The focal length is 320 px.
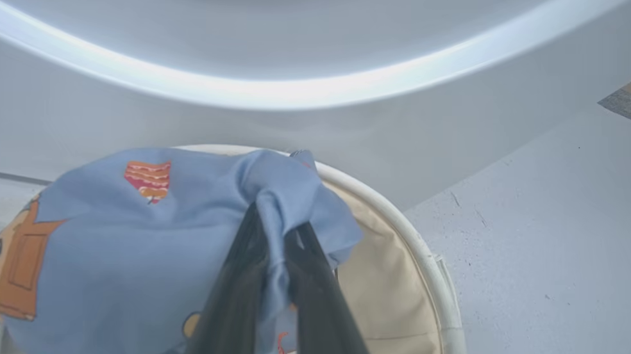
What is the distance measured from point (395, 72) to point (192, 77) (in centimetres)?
14.0

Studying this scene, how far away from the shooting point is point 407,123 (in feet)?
0.78

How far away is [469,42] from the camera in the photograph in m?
0.19

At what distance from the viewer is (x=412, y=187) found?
0.34 metres

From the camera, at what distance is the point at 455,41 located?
0.19 metres

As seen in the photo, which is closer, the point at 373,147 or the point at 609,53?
the point at 609,53

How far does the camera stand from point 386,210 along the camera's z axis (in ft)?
0.80

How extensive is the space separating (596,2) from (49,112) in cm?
36.0

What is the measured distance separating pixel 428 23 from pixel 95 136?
272 millimetres

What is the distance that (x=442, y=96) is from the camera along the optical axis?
20.9cm

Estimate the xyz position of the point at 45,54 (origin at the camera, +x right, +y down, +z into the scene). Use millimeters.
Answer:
(-171, -79, 180)

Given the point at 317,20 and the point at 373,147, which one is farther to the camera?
the point at 373,147

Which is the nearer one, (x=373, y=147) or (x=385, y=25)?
(x=385, y=25)

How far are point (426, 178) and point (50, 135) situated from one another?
353 mm

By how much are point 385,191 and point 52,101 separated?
1.028 feet

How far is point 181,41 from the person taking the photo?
7.64 inches

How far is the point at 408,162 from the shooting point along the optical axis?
0.29 m

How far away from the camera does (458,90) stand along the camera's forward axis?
0.20m

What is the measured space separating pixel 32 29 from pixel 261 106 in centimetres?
15.2

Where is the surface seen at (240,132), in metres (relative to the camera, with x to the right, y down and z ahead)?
(-0.060, -0.036, 0.247)

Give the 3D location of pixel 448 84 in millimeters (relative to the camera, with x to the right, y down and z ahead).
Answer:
(81, -57, 200)
